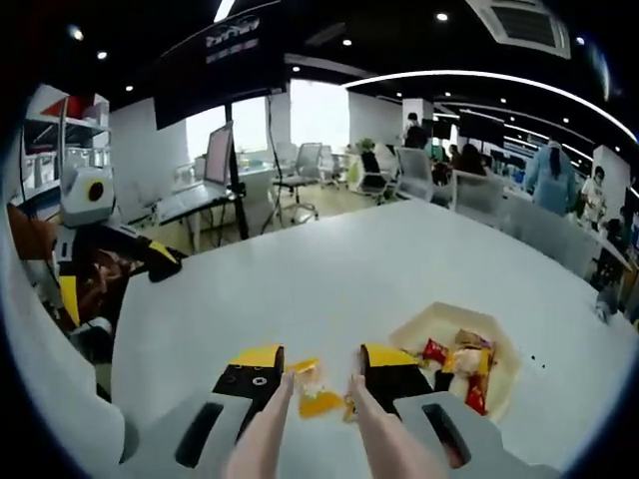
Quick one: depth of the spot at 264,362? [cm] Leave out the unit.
7.7
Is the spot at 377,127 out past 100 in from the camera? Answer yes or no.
yes
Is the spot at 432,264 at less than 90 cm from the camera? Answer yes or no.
yes
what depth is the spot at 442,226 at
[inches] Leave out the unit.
26.0
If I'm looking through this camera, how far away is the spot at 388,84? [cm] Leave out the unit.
418.6
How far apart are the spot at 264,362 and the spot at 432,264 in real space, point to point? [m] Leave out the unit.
0.470
